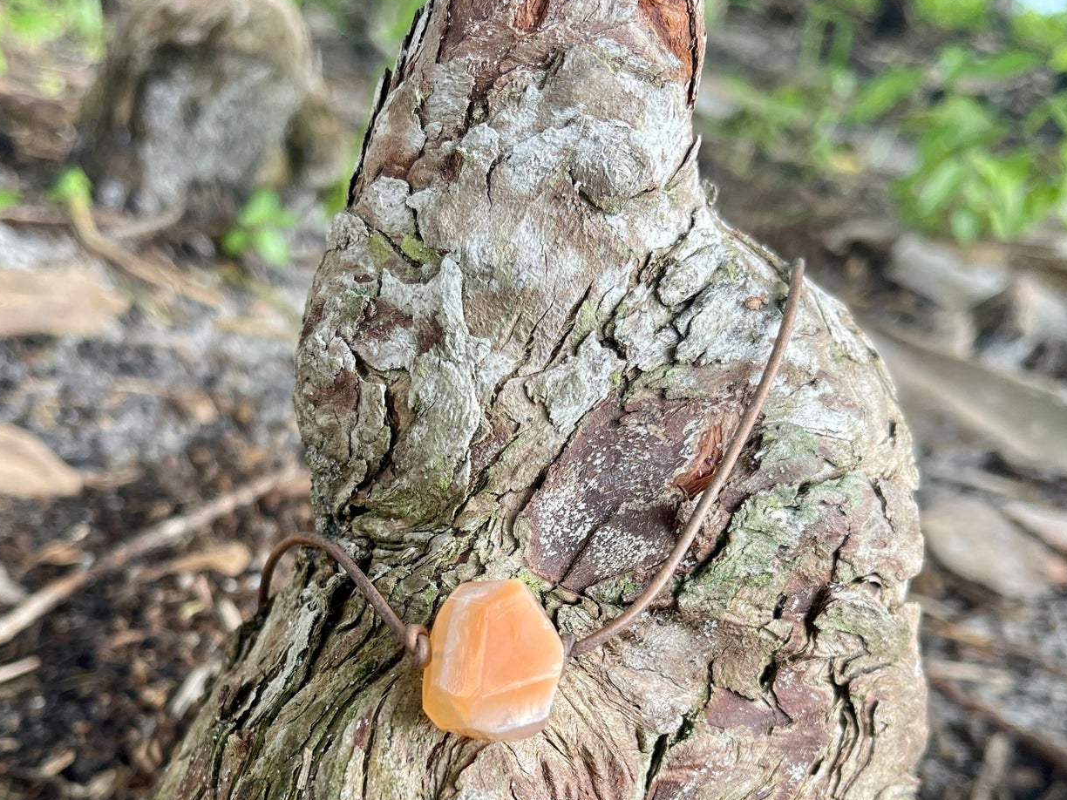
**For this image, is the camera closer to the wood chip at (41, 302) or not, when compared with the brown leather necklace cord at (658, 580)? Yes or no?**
No

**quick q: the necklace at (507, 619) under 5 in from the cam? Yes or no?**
No

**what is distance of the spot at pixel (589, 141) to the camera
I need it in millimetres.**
240 mm

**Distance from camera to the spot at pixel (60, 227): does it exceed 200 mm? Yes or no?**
Yes

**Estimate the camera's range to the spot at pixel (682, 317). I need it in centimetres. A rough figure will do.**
24 cm

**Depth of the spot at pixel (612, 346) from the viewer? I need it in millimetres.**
243 mm

